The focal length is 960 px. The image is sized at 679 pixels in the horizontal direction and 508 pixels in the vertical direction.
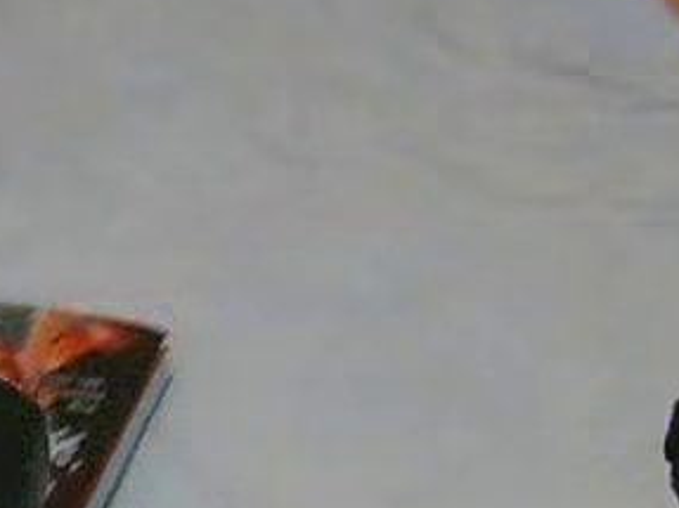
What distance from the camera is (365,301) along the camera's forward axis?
1.479 feet

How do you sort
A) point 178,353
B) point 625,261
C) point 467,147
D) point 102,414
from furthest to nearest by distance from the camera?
point 467,147 > point 625,261 > point 178,353 > point 102,414

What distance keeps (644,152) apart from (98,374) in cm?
40.0

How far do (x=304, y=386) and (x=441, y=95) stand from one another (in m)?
0.34

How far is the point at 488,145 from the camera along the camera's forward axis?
611 mm

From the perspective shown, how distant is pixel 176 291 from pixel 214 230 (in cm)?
6.2

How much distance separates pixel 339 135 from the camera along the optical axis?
0.61 m

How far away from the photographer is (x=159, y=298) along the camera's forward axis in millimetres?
437

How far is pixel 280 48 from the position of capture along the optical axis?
0.74 m

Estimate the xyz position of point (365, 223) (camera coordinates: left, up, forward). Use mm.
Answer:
(-13, 15, 514)

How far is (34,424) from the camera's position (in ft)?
0.33

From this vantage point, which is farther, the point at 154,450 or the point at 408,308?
the point at 408,308

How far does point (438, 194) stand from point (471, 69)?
0.20 m

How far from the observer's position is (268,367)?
401 mm

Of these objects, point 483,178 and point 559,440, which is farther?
point 483,178

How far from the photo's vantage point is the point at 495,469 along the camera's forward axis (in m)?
0.36

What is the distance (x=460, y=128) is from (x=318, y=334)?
0.25 meters

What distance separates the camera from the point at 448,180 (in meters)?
0.56

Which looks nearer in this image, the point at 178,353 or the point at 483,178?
the point at 178,353

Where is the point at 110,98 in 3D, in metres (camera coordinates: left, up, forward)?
(0.150, 0.101, 0.631)

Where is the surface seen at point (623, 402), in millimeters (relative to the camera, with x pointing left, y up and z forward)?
(-117, -62, 402)

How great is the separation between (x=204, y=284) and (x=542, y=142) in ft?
0.88

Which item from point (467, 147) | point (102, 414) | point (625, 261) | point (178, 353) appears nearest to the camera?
point (102, 414)
